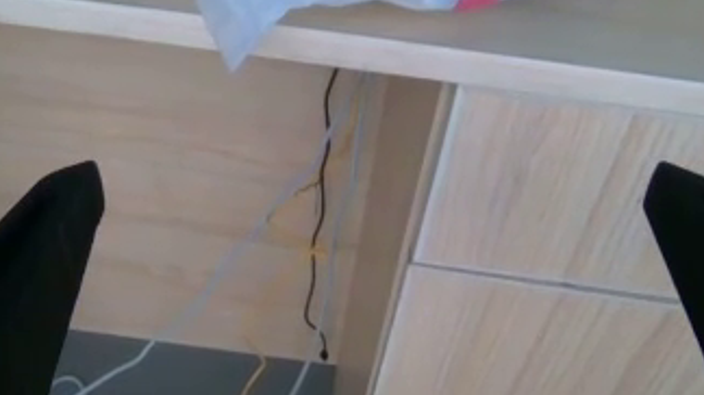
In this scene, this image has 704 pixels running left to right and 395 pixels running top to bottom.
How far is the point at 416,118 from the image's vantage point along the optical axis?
467 millimetres

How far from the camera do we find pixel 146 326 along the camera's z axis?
1298mm

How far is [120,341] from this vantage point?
4.282 ft

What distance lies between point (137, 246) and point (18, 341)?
1.114 m

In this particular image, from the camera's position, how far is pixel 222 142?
1009mm

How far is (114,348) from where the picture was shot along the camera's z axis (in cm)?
129.7

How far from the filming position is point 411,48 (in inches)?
13.95

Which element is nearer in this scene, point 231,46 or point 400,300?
point 231,46

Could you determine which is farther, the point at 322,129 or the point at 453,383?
the point at 322,129

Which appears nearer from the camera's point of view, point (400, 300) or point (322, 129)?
point (400, 300)

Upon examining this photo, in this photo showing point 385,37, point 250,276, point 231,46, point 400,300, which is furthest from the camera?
point 250,276

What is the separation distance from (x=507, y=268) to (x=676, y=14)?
0.582ft

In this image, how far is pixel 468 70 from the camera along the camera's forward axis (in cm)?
35.9

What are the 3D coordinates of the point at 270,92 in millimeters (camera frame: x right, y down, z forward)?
(-107, -138, 946)

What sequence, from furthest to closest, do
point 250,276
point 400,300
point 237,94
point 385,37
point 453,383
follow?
point 250,276 → point 237,94 → point 453,383 → point 400,300 → point 385,37

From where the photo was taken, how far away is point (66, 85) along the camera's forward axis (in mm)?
966

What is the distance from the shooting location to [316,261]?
1.113 metres

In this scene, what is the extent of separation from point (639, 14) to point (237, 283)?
0.885m

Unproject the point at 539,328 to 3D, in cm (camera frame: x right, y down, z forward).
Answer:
(12.8, 9.0, 49.0)

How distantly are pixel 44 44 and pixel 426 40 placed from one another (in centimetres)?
73.1

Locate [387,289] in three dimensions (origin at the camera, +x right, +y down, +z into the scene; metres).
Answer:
(0.026, 0.067, 0.514)

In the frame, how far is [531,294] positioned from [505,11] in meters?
0.184

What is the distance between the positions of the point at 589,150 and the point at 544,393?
0.225 meters
